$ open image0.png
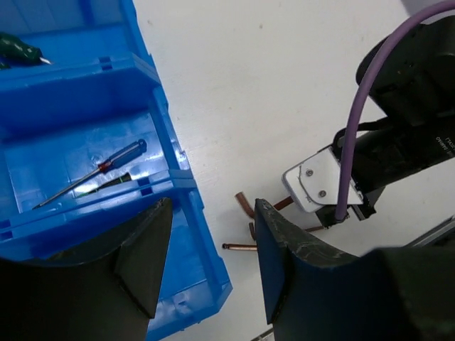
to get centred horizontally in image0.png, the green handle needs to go right.
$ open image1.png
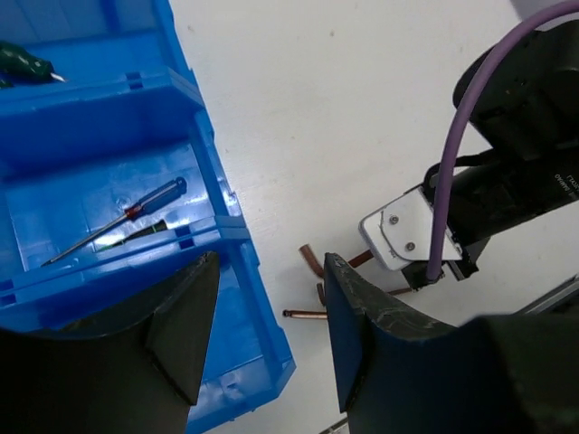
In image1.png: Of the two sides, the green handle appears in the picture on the left.
